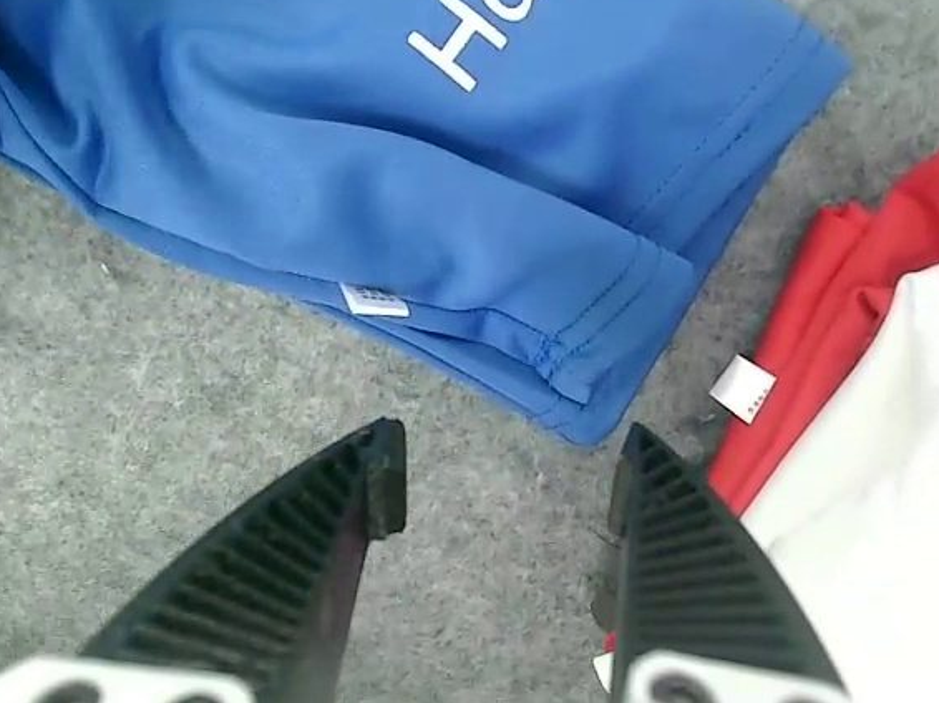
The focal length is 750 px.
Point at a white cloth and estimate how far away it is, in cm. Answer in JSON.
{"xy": [861, 519], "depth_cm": 17.0}
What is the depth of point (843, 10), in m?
0.201
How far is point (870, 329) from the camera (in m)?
0.192
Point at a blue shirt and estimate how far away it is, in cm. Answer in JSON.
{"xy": [506, 126], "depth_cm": 18.6}
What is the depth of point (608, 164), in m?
0.194
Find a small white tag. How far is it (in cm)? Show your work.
Position in the image: (744, 387)
Opposite edges: (728, 409), (757, 367)
Apparent size = √((757 − 728)² + (409 − 367)²) = 51 px
True size ≈ 1.4 cm
Depth = focal length × true size ÷ apparent size = 750 × 1.4 ÷ 51 = 20.6 cm
